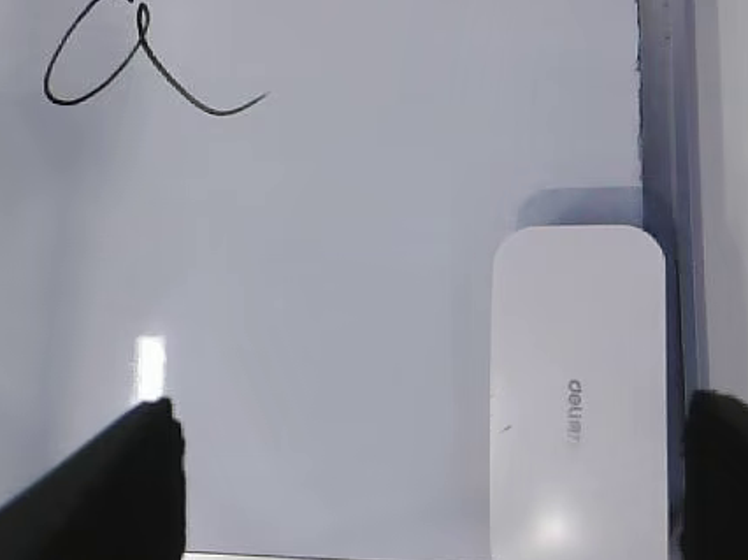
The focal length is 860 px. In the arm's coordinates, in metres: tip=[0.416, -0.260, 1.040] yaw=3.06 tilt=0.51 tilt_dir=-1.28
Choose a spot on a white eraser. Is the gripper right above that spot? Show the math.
White eraser: pixel (578, 409)
Spot straight below the gripper: (525, 365)
Offset right in the image ≈ 0.018 m
Offset up in the image ≈ -0.015 m
Image right, in the arm's axes = (cos(yaw), sin(yaw)) = (cos(3.06), sin(3.06)) = (-0.997, 0.082)
Image up, in the arm's axes = (-sin(yaw), cos(yaw)) = (-0.082, -0.997)
Move = offset right × image right + offset up × image up = 0.018 × (-0.997, 0.082) + (-0.015) × (-0.082, -0.997) = (-0.017, 0.016) m
New position = tip + move = (0.416, -0.260) + (-0.017, 0.016) = (0.399, -0.244) m
Distance to move = √((-0.017)² + 0.016²) = 0.023 m
Lined up (within 0.02 m)? 0.023 ≥ 0.02, so no
